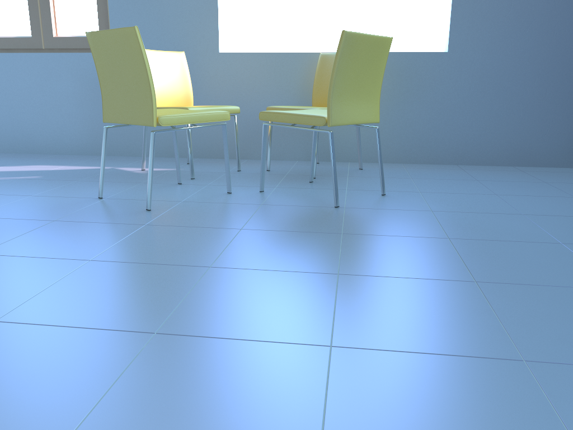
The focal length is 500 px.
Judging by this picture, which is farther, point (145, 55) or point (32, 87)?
point (32, 87)

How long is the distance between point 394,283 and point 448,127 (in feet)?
7.33

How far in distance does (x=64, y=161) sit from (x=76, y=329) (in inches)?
102

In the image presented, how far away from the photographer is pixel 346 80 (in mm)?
2012

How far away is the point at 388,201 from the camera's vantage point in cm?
220

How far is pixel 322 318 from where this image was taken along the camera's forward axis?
1.07 metres

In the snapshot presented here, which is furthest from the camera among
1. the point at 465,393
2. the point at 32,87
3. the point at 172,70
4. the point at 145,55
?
the point at 32,87

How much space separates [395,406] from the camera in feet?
2.53

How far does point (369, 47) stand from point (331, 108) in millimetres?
295

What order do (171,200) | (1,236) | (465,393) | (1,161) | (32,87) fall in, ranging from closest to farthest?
(465,393)
(1,236)
(171,200)
(1,161)
(32,87)

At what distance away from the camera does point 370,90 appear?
2.14 metres

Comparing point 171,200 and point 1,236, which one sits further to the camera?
point 171,200

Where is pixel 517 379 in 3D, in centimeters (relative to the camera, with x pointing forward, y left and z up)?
(85, -39, -28)

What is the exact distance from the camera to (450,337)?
0.99m

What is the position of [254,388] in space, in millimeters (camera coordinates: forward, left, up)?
(815, 53, -285)

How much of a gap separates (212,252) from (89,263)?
1.14 ft

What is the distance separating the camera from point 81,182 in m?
2.57

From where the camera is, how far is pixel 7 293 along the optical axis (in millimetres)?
1184

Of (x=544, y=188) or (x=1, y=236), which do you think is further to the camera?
(x=544, y=188)

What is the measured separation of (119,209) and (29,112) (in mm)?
2111

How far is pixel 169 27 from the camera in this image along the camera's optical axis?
131 inches

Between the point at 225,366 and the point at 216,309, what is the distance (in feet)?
0.79

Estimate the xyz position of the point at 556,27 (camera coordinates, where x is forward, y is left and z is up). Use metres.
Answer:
(3.01, -1.64, 1.13)
